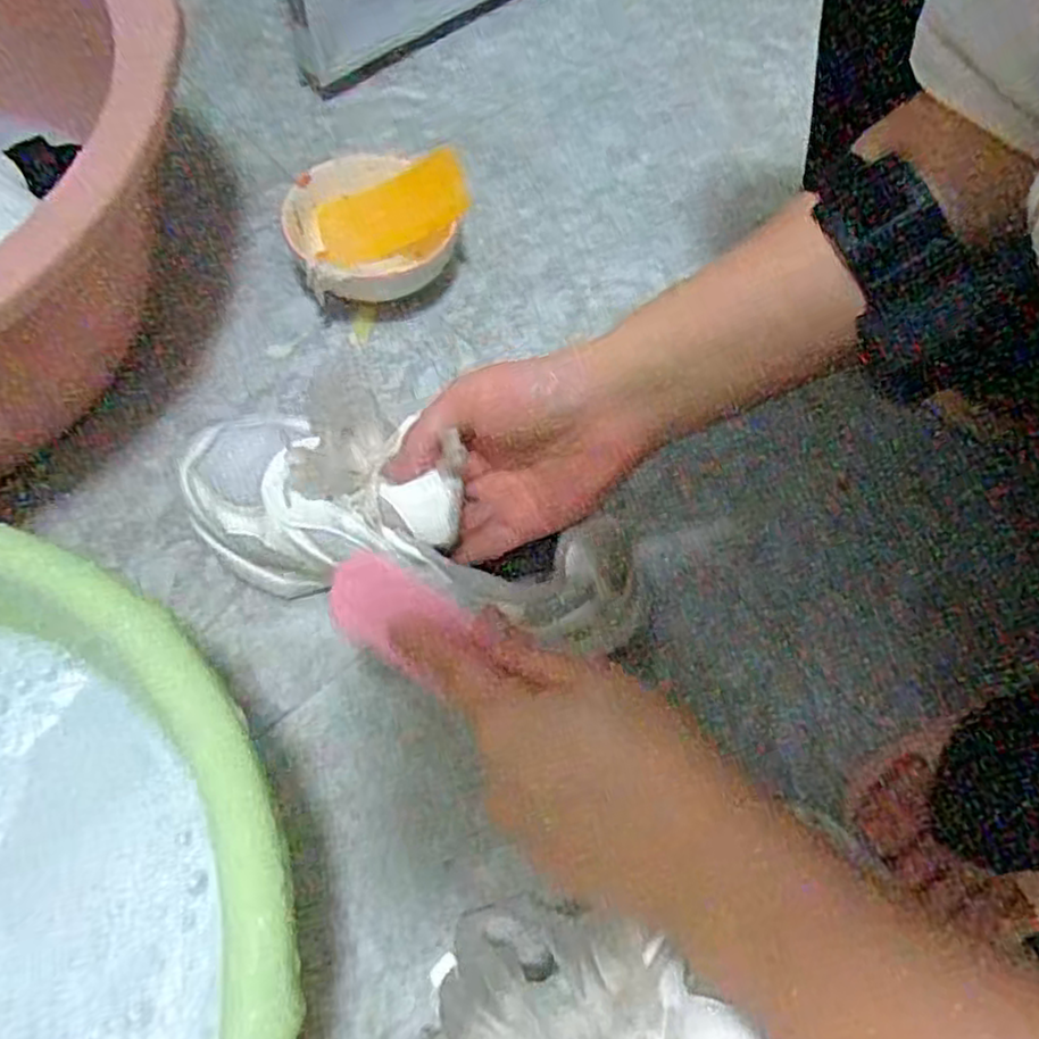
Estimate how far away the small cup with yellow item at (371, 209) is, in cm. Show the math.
Edges: (281, 208), (469, 208)
Actual size ≈ 12.8 cm
Size in pixels = 469 − 281 = 188 px
Focal length ≈ 800 px
Distance = focal length × actual size / size in pixels = 800 × 12.8 / 188 = 54.5 cm
